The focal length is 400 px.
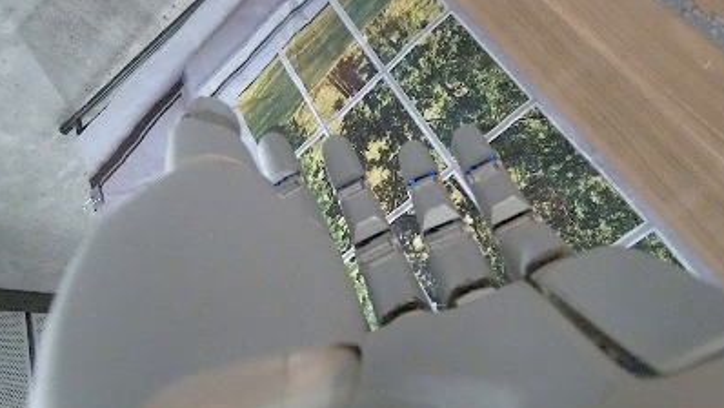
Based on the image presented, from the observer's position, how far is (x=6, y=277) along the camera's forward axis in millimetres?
1289

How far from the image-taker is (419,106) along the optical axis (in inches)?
24.29

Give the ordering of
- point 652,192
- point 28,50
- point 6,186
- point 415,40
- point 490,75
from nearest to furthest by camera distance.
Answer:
point 652,192 < point 490,75 < point 415,40 < point 28,50 < point 6,186

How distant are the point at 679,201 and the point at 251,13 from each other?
0.779 metres

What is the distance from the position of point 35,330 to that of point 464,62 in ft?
4.857

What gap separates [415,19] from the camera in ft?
2.165

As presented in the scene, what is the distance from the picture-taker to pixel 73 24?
2.969 feet

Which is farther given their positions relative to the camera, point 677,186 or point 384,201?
point 384,201

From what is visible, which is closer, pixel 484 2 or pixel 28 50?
pixel 484 2

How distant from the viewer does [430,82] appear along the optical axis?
61.9 cm

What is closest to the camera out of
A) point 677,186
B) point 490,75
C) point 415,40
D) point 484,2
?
point 677,186

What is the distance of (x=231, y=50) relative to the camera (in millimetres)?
838

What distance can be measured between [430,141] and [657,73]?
315 mm

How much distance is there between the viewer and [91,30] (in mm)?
928

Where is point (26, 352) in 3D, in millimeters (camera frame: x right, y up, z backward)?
(-1026, -418, -1228)

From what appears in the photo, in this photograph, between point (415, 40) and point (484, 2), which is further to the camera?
point (415, 40)

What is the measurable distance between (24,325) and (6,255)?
0.684 ft

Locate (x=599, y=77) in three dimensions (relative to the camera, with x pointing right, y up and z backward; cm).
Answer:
(22.1, 10.8, -37.9)

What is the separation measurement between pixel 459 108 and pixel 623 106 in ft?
0.782

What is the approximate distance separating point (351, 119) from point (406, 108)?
0.095m

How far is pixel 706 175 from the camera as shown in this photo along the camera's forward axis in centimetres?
32.3

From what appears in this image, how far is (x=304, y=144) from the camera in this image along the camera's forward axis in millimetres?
699

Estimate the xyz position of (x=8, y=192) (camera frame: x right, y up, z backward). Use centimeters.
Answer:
(-95.7, 2.8, -110.0)
